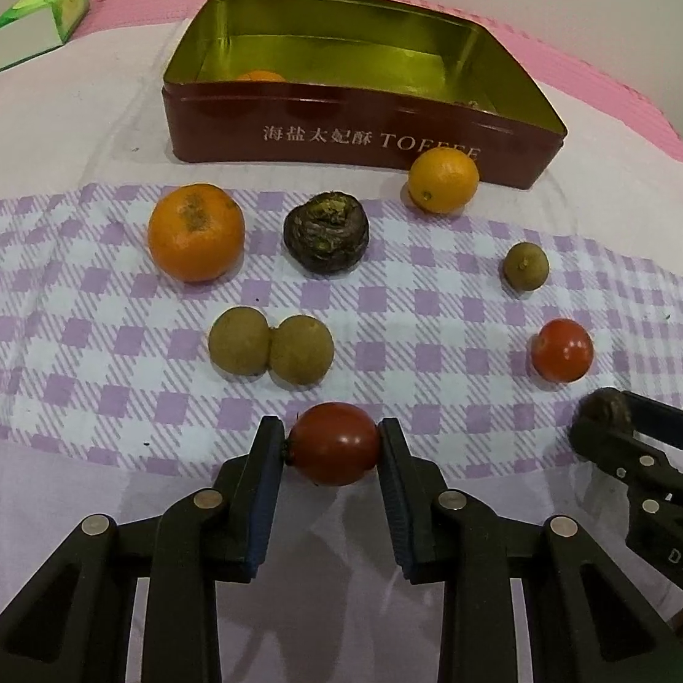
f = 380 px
Which object has the smaller footprint in reality, the orange fruit near (195, 236) or the small red tomato near (334, 441)?
The small red tomato.
From the small red tomato near (334, 441) to the orange fruit near (195, 236): what is the 3D move in camera-relative left/right, up/down and forward/back?
5.2 centimeters to the left; 6.6 centimeters up; 3.0 centimeters forward.
